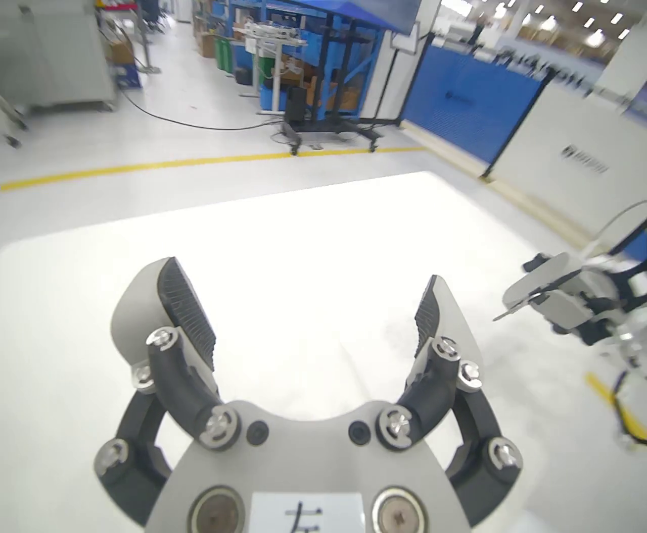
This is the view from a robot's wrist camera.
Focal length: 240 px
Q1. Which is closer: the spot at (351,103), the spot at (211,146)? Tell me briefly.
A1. I'd say the spot at (211,146).

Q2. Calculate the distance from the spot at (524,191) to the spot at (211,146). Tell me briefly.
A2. My estimate is 3.40 m.

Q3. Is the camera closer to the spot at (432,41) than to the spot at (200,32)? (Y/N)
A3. Y.

